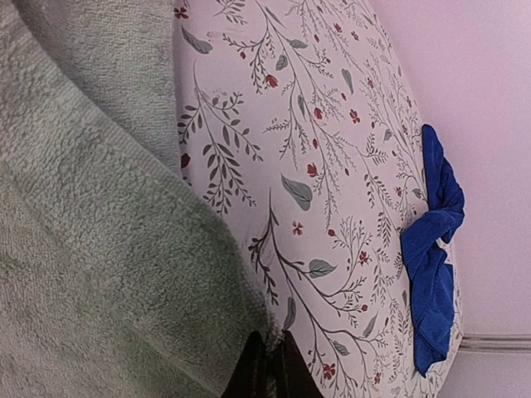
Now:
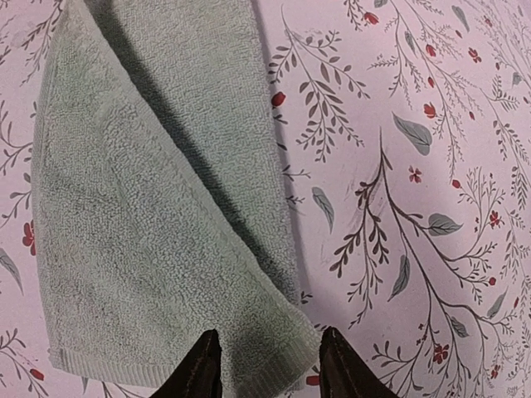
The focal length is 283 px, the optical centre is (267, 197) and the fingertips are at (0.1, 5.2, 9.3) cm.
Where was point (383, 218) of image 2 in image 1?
[272, 268]
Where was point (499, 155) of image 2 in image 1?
[367, 204]
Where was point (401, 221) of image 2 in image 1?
[287, 269]
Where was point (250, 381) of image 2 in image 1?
out of view
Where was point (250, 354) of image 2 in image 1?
out of view
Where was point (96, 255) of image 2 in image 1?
[15, 325]
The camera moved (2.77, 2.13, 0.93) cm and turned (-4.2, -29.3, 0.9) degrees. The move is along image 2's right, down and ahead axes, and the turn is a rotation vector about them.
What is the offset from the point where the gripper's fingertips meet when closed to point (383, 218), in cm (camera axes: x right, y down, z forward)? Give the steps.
Same point in image 1: (272, 268)
Lens distortion: too large to triangulate
Depth ≈ 14.9 cm
Right of the camera ≈ 6.5 cm
Down from the camera ≈ 1.2 cm
Offset = (right, down, depth) − fingertips = (6.5, 1.2, 14.9) − (0.1, 5.2, 9.3) = (6.4, -4.0, 5.6) cm
Would closing now pinch that exact spot? no
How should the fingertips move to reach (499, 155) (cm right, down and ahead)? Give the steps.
Same point in image 1: (367, 204)
Lens distortion: too large to triangulate
Depth ≈ 17.2 cm
Right of the camera ≈ 18.6 cm
Down from the camera ≈ -3.4 cm
Offset = (right, down, depth) − fingertips = (18.6, -3.4, 17.2) − (0.1, 5.2, 9.3) = (18.5, -8.6, 7.9) cm
Would closing now pinch that exact spot? no
